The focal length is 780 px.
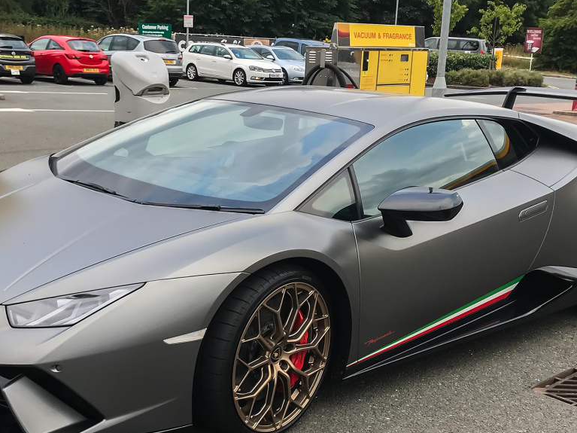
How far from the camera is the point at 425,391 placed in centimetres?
361

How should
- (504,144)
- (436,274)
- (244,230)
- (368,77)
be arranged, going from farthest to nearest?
(368,77)
(504,144)
(436,274)
(244,230)

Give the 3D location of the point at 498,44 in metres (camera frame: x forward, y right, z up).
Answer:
(57.55, 15.25, 12.55)

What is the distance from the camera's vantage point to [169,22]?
54.3 meters

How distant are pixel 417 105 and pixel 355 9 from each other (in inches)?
2383

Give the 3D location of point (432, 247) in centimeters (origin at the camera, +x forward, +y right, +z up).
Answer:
(350, 64, -14)

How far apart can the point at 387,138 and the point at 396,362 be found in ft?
3.30

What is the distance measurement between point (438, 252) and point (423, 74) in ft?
36.2

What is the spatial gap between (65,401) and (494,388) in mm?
2073

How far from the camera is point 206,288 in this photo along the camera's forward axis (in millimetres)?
2741

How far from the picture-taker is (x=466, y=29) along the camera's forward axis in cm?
7527

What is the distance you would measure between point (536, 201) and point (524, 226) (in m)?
0.16

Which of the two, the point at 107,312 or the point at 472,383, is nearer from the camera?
the point at 107,312

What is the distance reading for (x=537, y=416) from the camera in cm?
346

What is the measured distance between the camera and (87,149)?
3.97 metres

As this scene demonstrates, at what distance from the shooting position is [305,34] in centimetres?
5751

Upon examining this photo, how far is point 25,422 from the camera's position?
2.48 meters

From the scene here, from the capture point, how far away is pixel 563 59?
5365 centimetres

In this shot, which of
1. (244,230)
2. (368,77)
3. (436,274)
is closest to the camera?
(244,230)

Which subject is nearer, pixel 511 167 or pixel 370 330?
pixel 370 330

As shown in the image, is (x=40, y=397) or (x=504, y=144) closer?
(x=40, y=397)

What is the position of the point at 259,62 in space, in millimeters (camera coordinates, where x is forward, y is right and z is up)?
(26109, -988, 5169)

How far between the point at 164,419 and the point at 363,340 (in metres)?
0.96
